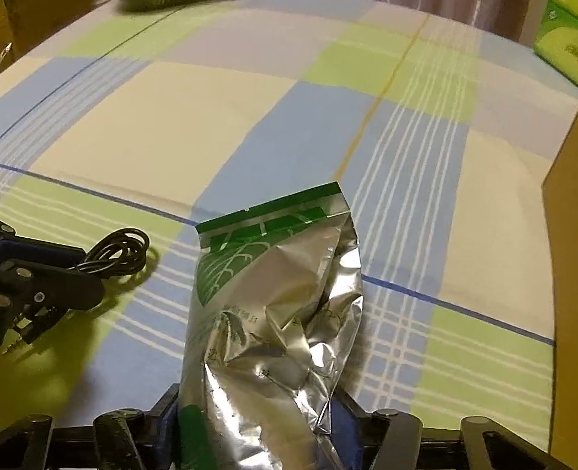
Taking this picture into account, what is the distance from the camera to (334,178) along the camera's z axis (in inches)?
10.16

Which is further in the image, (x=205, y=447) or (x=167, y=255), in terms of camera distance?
(x=167, y=255)

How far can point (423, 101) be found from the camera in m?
0.328

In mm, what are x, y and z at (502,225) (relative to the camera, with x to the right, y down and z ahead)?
(137, -10, 240)

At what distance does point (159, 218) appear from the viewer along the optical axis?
0.234m

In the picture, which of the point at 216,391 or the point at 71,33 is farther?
the point at 71,33

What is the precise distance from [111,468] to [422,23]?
554 mm

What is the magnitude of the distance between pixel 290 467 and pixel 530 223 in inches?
9.08

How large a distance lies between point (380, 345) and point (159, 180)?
16.8 centimetres

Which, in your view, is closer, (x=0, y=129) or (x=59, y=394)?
(x=59, y=394)

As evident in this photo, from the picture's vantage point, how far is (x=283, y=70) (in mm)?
351

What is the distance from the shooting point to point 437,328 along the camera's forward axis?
193mm

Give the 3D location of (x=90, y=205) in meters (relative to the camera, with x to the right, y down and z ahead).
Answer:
(-0.125, -0.022, 0.242)

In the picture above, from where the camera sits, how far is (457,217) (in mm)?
242

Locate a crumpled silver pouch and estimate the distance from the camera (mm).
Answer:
[279,311], 126 mm

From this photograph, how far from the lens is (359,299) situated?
13.8 cm

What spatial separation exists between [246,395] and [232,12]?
48.0 cm

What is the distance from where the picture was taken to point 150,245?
0.221 m
